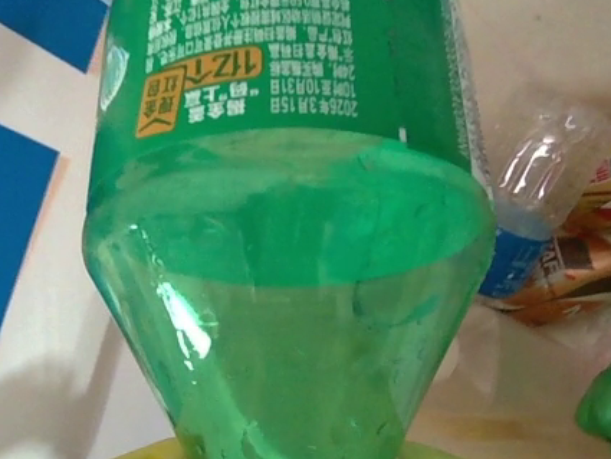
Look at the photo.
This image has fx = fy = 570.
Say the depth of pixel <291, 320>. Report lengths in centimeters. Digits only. 7
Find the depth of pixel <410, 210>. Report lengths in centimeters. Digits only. 7
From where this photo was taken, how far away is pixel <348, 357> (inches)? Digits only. 3
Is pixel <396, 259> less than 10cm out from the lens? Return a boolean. True
